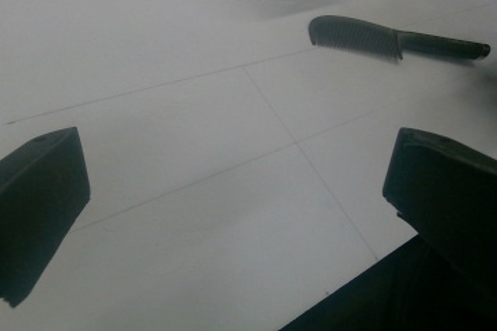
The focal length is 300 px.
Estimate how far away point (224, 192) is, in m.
0.217
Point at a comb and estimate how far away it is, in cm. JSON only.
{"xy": [341, 32], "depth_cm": 33.7}
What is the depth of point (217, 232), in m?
0.201
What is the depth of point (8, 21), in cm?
25.3
